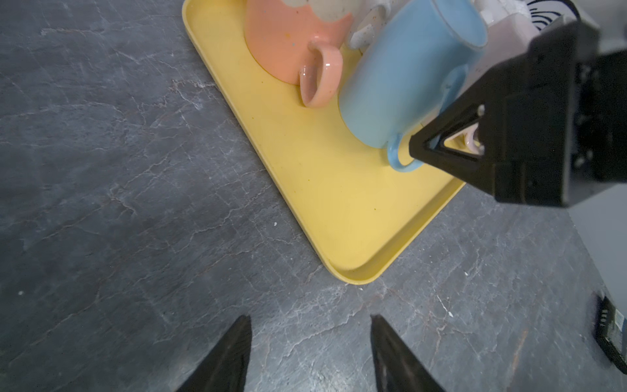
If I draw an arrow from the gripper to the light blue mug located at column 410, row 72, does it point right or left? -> right
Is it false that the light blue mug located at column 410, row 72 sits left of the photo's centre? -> yes
